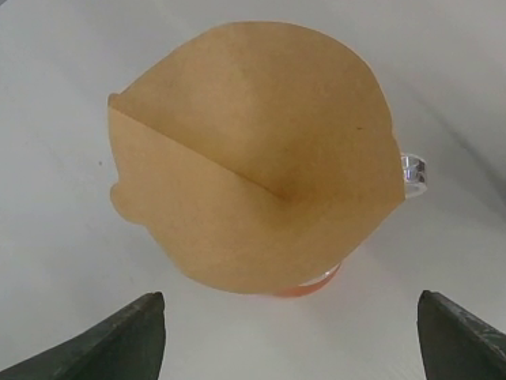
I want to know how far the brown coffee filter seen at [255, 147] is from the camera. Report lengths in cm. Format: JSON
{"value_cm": 25.5}
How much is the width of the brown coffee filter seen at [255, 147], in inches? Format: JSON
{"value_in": 4.1}
